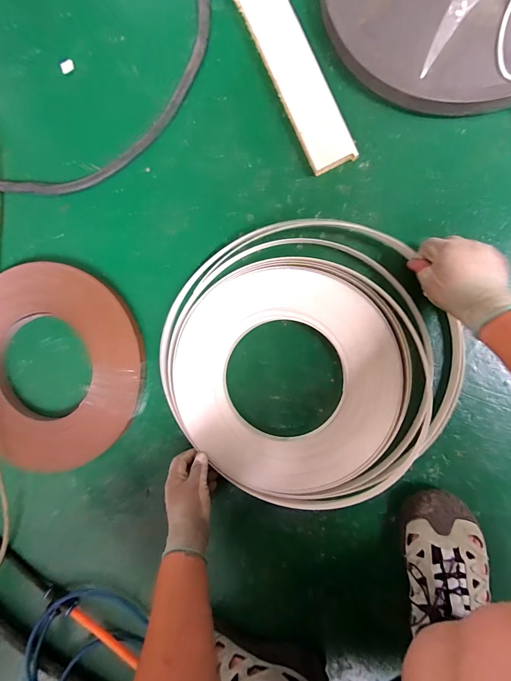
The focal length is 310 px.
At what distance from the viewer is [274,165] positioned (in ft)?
1.713

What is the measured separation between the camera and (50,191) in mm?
586

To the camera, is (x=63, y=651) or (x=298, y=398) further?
(x=63, y=651)

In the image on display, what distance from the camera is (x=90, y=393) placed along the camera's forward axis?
582mm

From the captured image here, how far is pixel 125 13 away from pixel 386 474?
90.6 centimetres

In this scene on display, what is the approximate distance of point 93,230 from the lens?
580 mm

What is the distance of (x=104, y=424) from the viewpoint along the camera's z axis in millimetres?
627

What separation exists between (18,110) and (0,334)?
438 mm

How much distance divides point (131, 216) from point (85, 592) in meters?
0.715

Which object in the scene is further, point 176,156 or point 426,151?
point 176,156

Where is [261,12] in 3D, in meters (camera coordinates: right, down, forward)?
(0.009, -0.525, 0.503)

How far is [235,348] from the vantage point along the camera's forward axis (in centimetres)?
53.5

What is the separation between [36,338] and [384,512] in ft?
2.274

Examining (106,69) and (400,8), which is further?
(106,69)

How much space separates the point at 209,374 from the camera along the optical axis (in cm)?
53.0

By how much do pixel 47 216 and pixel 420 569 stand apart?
852 millimetres

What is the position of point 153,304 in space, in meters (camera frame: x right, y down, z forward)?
(-0.185, -0.066, 0.567)

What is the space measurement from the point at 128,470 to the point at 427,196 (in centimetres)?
68.1

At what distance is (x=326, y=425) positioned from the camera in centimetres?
50.9

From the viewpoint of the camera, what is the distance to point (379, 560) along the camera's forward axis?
1.691 ft

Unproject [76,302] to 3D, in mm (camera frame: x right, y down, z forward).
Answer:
(-328, -69, 577)
